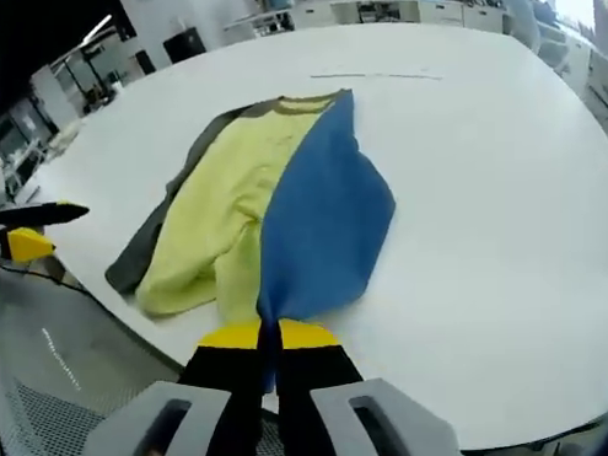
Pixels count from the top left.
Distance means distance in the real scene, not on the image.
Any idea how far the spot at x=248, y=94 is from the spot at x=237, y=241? about 43.2 cm
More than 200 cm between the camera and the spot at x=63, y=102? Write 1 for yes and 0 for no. 1
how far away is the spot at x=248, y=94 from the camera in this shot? about 53.4 cm
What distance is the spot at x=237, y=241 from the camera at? about 25.3 cm
